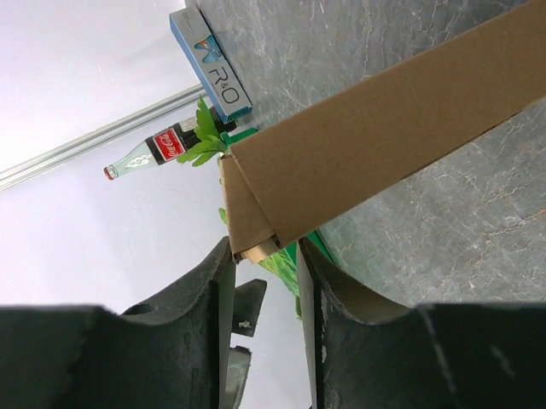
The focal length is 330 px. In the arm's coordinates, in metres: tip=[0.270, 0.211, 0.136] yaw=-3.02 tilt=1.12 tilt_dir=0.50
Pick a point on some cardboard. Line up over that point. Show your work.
Cardboard: pixel (305, 169)
Spot straight below the gripper: (482, 131)
Gap right in the image ≈ -0.003 m
Gap up in the image ≈ 0.054 m (measured parallel to the ground, though from here the point appears below the landing spot)
Image right, in the arm's axes = (cos(yaw), sin(yaw)) = (cos(-3.02), sin(-3.02)) = (-0.993, -0.121)
Image up, in the arm's axes = (-sin(yaw), cos(yaw)) = (0.121, -0.993)
Move = gap right × image right + gap up × image up = -0.003 × (-0.993, -0.121) + 0.054 × (0.121, -0.993) = (0.010, -0.053) m
Target = tip + move = (0.270, 0.211) + (0.010, -0.053) = (0.280, 0.158) m
Distance to move = √(0.010² + (-0.053)²) = 0.054 m
Lined up to begin with (within 0.02 m)? 0.054 ≥ 0.02, so no
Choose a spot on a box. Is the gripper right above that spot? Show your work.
Box: pixel (230, 100)
Spot straight below the gripper: (482, 131)
Gap right in the image ≈ -0.294 m
Gap up in the image ≈ -0.288 m (measured parallel to the ground, though from here the point appears above the landing spot)
Image right, in the arm's axes = (cos(yaw), sin(yaw)) = (cos(-3.02), sin(-3.02)) = (-0.993, -0.121)
Image up, in the arm's axes = (-sin(yaw), cos(yaw)) = (0.121, -0.993)
Move = gap right × image right + gap up × image up = -0.294 × (-0.993, -0.121) + (-0.288) × (0.121, -0.993) = (0.257, 0.322) m
Target = tip + move = (0.270, 0.211) + (0.257, 0.322) = (0.527, 0.533) m
Distance to move = √(0.257² + 0.322²) = 0.412 m
Lined up (within 0.02 m)? 0.412 ≥ 0.02, so no
